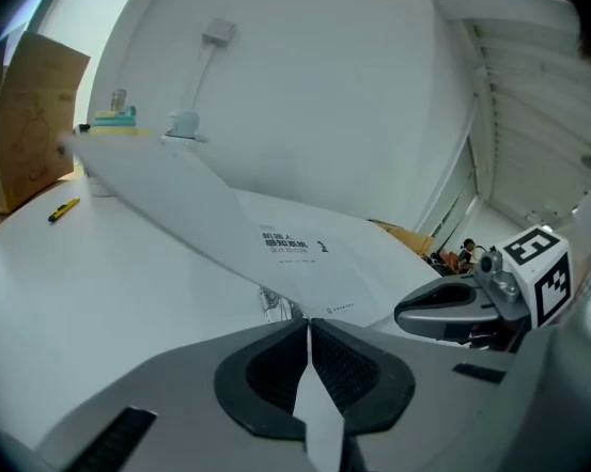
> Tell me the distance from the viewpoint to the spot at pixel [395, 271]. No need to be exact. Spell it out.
thirty-five centimetres
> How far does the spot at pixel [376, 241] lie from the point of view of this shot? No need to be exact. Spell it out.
fifty-one centimetres
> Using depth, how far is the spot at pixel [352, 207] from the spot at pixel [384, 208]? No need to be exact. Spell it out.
thirty-three centimetres
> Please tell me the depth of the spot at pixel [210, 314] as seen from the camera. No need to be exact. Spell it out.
fourteen centimetres
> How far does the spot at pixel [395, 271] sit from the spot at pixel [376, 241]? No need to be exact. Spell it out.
seventeen centimetres
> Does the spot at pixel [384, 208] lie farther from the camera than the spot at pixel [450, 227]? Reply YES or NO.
NO
